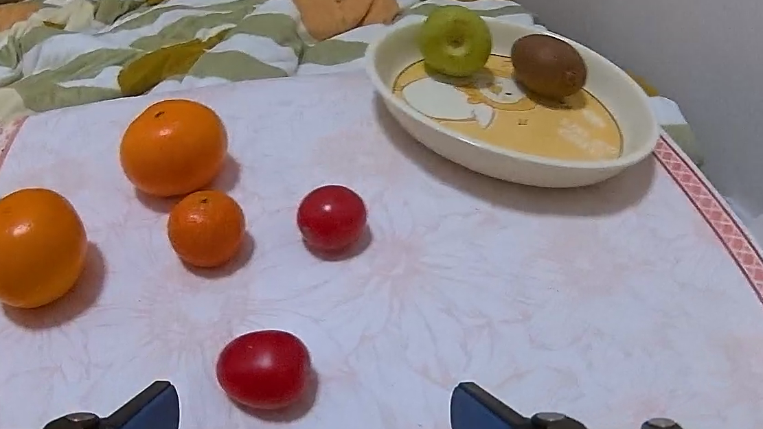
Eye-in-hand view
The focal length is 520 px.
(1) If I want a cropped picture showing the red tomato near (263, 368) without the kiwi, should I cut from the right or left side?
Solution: right
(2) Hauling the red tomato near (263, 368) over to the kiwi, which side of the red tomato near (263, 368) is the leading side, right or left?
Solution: right
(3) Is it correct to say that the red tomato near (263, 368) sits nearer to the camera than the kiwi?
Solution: yes
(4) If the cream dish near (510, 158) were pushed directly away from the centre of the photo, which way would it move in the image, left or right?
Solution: right
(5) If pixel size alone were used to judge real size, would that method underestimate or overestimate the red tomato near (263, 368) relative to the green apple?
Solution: overestimate
